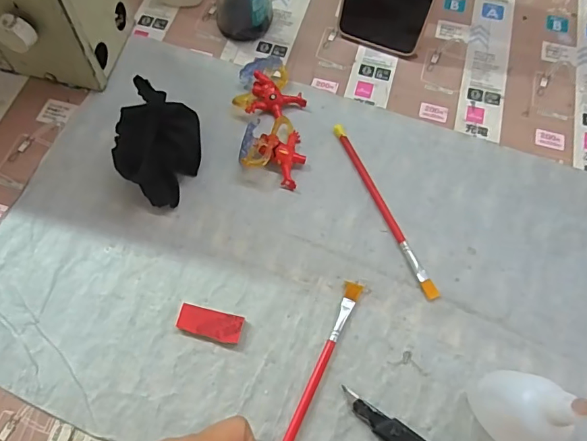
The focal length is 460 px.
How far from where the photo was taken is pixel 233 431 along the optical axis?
0.841 feet

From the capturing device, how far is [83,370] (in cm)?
29.8

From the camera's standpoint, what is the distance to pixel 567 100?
40.4 cm

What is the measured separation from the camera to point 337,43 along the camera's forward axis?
16.69 inches

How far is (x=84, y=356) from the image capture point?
0.301 metres

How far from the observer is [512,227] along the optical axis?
35.2 cm

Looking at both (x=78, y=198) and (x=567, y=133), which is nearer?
(x=78, y=198)

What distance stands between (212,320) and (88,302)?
3.50 inches

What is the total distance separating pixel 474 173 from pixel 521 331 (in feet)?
0.407

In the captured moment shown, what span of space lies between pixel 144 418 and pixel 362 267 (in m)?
0.176

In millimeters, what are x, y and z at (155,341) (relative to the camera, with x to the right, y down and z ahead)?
(-93, 81, 308)

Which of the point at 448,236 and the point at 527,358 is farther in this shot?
the point at 448,236

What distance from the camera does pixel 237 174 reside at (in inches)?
14.27

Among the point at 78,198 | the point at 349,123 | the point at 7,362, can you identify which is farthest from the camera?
the point at 349,123

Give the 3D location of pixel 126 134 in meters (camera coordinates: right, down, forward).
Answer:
(-0.119, -0.061, 0.321)

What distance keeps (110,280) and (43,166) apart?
0.117 metres

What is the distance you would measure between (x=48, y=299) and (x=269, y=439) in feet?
0.582

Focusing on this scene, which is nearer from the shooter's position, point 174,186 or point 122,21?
point 174,186

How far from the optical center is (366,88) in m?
0.405

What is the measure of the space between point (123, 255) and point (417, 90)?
281mm

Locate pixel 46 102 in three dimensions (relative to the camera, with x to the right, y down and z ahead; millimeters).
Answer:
(-212, -102, 385)

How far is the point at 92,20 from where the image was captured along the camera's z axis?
35.3 cm

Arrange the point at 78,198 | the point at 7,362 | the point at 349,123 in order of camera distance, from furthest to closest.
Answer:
the point at 349,123 → the point at 78,198 → the point at 7,362
